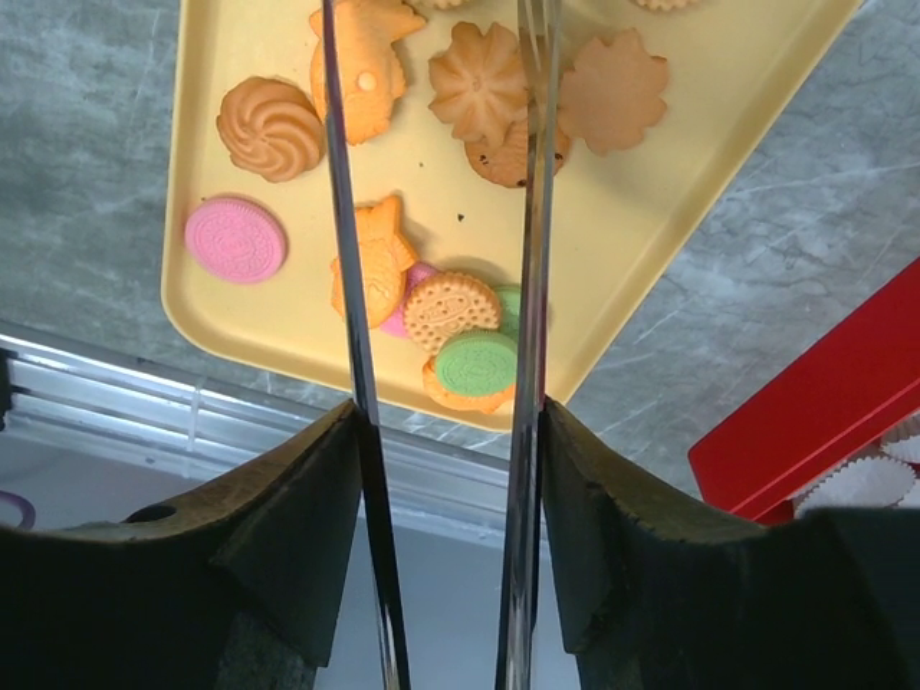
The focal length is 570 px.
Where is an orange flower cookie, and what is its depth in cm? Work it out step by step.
Position in the image: (611, 86)
Edge pixels: (575, 60), (651, 124)
Size in pixels = √((651 − 575)² + (124 − 60)²) = 99 px
True size ≈ 3.9 cm
Distance = focal length × true size / size in pixels = 570 × 3.9 / 99 = 22.5 cm
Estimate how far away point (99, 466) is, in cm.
38.0
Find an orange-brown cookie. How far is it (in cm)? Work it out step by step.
Position in the image: (449, 305)
Edge pixels: (406, 325), (491, 291)
Size in pixels = √((491 − 406)² + (325 − 291)²) = 92 px
True size ≈ 4.6 cm
Distance = focal length × true size / size in pixels = 570 × 4.6 / 92 = 28.5 cm
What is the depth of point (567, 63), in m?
0.216
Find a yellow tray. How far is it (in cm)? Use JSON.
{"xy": [630, 207], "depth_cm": 25.9}
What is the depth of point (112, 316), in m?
0.302
